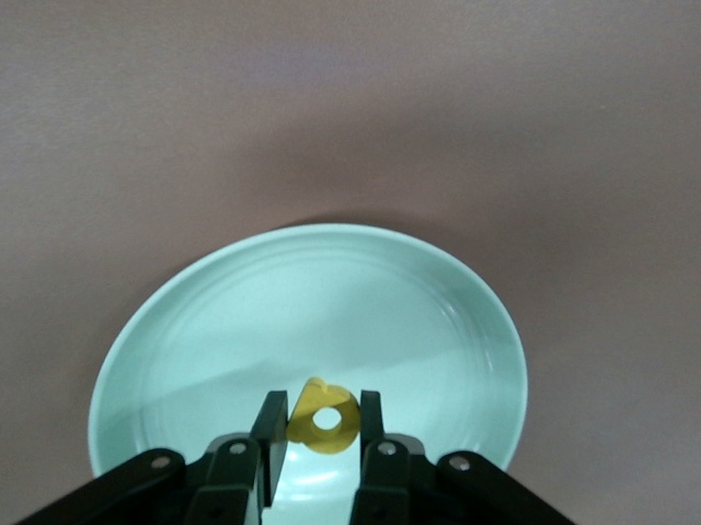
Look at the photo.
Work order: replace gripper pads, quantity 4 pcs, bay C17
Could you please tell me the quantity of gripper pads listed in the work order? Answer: 4 pcs
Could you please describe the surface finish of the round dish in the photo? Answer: It has a smooth, glossy finish that shows bright reflections.
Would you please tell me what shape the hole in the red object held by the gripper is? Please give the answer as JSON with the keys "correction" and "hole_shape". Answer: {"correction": "The object is yellow, not red", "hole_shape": "round"}
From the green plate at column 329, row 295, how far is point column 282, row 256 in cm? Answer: Just about 3.0 centimeters.
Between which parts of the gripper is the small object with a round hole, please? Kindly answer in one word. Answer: Fingers
